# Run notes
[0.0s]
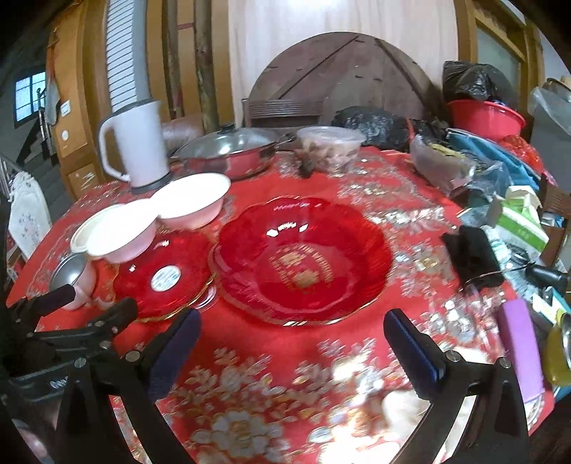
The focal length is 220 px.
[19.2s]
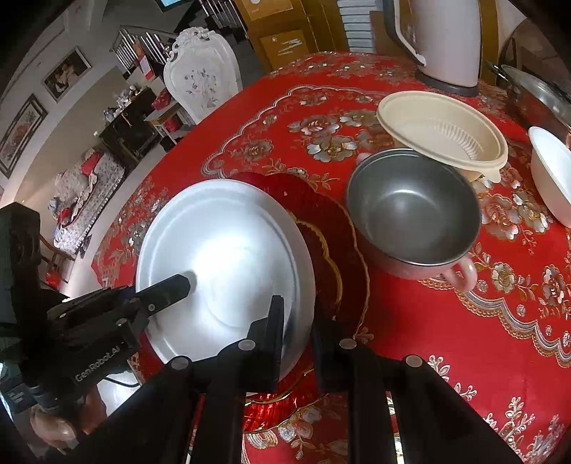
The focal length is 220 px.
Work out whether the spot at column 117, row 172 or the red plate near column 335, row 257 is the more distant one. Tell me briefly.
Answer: I think the spot at column 117, row 172.
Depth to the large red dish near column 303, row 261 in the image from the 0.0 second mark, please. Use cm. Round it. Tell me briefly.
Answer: Roughly 29 cm.
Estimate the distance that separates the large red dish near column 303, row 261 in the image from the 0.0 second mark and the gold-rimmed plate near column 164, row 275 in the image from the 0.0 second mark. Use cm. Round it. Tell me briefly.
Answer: It comes to 19 cm.
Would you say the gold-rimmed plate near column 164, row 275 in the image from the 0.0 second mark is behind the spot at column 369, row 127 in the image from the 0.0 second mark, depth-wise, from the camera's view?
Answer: No.
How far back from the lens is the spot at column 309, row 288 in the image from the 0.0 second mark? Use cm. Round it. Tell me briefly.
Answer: 25 cm, roughly.
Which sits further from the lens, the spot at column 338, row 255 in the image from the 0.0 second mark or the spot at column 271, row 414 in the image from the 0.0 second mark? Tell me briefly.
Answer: The spot at column 338, row 255 in the image from the 0.0 second mark is further.
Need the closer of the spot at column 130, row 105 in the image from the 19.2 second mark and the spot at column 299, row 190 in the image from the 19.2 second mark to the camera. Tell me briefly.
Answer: The spot at column 299, row 190 in the image from the 19.2 second mark is closest.
